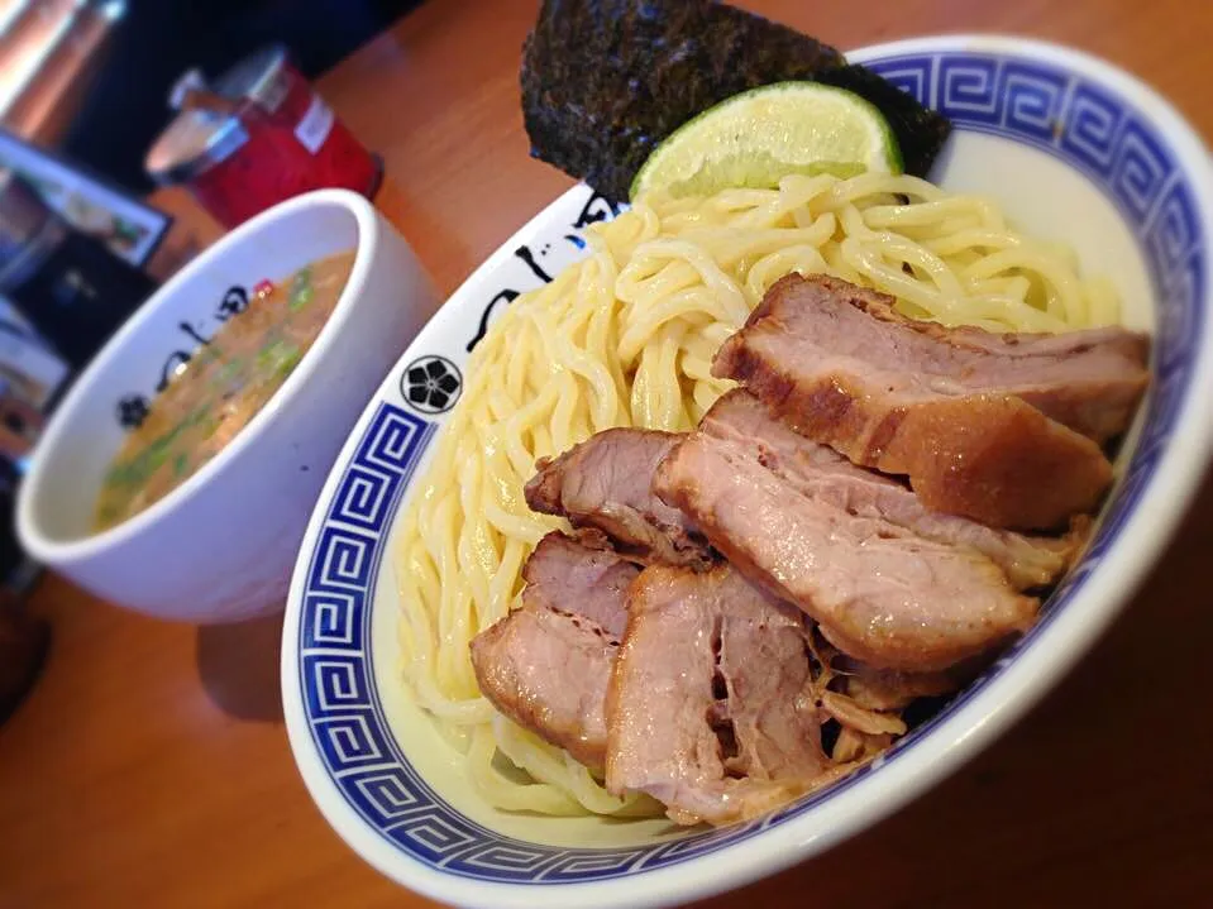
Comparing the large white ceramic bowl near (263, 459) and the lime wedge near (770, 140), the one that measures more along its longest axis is the large white ceramic bowl.
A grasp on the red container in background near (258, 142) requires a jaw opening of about 8.5 cm.
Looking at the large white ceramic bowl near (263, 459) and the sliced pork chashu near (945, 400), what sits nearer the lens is the sliced pork chashu.
